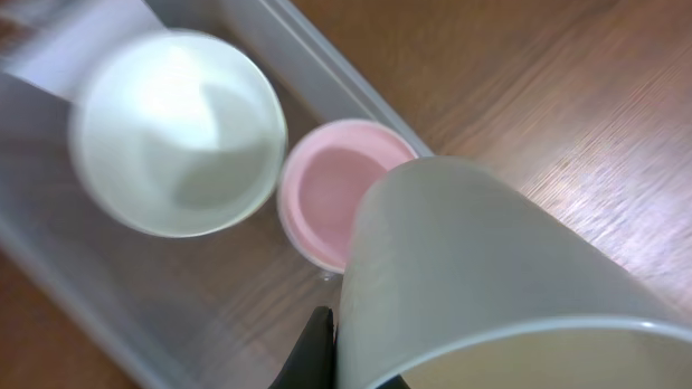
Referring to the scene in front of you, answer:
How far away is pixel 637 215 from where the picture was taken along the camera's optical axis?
313 mm

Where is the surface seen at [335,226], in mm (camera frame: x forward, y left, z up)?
(238, 7, -21)

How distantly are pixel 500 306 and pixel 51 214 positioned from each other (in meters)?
0.330

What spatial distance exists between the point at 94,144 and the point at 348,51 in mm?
193

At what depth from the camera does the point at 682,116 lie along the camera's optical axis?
31.9 centimetres

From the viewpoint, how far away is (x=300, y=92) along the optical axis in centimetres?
29.2

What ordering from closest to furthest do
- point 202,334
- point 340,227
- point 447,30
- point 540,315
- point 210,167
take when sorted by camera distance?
point 540,315 → point 340,227 → point 210,167 → point 202,334 → point 447,30

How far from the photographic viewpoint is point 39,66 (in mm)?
202

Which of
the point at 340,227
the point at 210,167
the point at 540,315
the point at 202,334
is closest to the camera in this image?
the point at 540,315

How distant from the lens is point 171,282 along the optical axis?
280 mm

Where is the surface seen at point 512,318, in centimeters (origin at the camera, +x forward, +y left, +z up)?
(6.2, -2.9, -2.1)

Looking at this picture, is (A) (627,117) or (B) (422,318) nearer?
(B) (422,318)

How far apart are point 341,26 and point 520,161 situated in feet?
0.612

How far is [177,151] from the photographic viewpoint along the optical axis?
24.3 centimetres

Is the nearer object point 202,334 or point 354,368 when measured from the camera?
point 354,368

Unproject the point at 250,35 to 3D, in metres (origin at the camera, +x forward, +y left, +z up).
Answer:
(0.290, 0.076, 0.128)

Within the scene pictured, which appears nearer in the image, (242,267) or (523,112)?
(242,267)

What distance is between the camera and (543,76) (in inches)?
12.18

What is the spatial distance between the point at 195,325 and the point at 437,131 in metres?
0.249

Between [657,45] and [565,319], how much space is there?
0.383m

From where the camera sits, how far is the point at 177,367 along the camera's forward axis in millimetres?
279

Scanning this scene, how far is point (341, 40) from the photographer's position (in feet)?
0.971

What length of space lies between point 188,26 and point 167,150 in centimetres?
11.4
